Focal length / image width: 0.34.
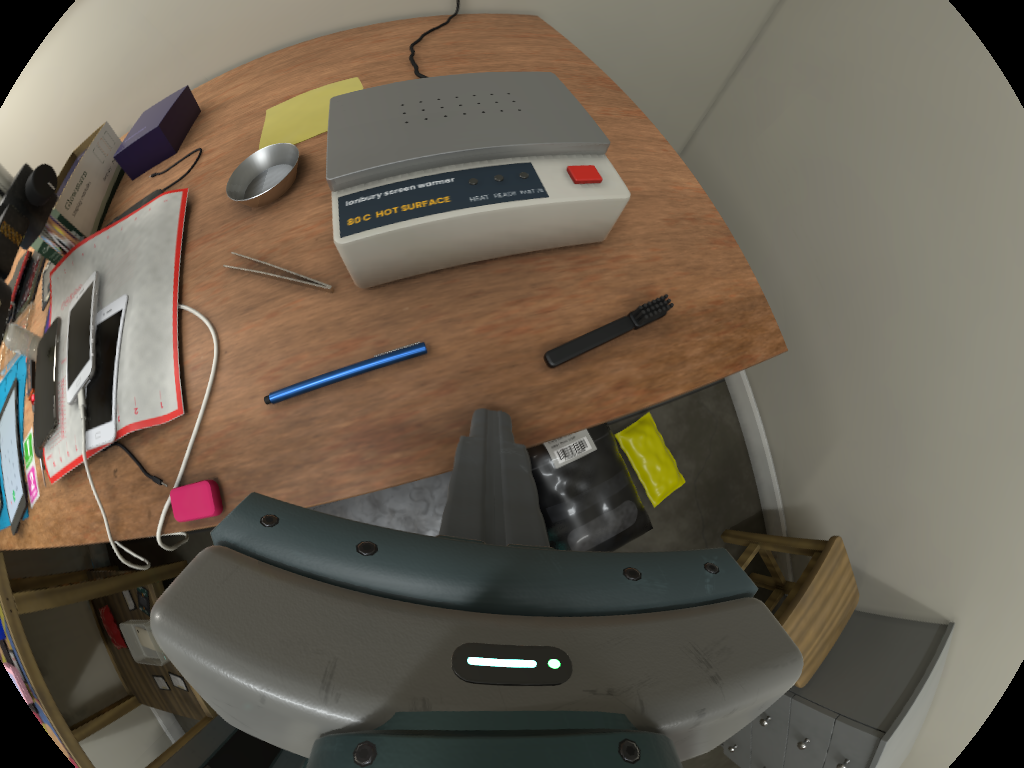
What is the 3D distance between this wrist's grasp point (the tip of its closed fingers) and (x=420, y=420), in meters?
0.045

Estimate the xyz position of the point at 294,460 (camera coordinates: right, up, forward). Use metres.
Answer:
(-0.143, -0.050, 0.196)

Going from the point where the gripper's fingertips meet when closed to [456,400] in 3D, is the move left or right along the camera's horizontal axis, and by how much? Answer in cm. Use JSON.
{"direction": "left", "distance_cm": 2.2}

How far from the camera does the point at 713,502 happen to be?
1002 mm

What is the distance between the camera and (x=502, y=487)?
12.0 centimetres

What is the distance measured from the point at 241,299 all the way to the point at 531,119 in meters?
0.262

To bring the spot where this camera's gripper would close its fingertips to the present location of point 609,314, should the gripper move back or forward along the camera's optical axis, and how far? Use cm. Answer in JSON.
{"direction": "forward", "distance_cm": 4.6}

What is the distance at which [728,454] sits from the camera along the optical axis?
1.052 m

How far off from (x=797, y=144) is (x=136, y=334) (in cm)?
127.3

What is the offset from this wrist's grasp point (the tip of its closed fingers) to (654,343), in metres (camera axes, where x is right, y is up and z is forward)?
(0.122, 0.058, 0.045)

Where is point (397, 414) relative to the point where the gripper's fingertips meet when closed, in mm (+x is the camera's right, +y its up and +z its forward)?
(-59, 7, 7)

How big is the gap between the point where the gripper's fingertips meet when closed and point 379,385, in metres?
0.078

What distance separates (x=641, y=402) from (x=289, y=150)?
0.393 m

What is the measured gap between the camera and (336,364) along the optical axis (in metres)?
0.215

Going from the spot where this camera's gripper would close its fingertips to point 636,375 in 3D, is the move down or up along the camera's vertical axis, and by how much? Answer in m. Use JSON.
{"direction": "up", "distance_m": 0.033}

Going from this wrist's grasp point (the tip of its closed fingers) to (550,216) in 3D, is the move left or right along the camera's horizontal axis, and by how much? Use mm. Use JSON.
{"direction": "right", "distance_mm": 39}

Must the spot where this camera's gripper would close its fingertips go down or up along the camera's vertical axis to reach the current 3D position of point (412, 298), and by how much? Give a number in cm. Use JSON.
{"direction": "up", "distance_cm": 8.7}

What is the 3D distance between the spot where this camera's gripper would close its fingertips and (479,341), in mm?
62

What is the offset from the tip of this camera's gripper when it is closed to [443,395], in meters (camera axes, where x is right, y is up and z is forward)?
(-0.030, 0.019, 0.014)

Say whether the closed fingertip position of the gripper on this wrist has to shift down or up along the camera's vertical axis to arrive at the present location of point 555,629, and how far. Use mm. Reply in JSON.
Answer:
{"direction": "down", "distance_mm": 17}
